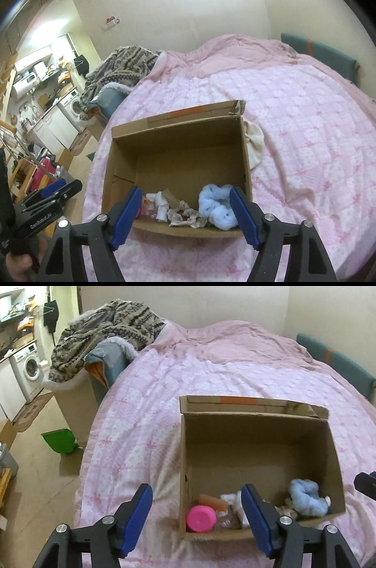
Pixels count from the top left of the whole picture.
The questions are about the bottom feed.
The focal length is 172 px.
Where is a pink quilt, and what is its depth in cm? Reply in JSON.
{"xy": [226, 379], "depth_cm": 70.6}
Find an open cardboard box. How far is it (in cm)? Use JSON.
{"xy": [257, 429], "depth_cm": 30.2}
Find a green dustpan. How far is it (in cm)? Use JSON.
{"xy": [60, 442], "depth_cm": 85.2}
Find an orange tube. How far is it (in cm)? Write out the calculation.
Location: (212, 500)
Edges: (197, 497), (227, 508)
Size in pixels = √((227 − 197)² + (508 − 497)²) = 32 px
Actual size ≈ 5.5 cm
Distance from the camera = focal length × actual size ÷ size in pixels = 172 × 5.5 ÷ 32 = 29.6 cm
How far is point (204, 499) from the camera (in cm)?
28.2
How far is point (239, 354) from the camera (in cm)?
99.4
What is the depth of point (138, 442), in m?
0.391
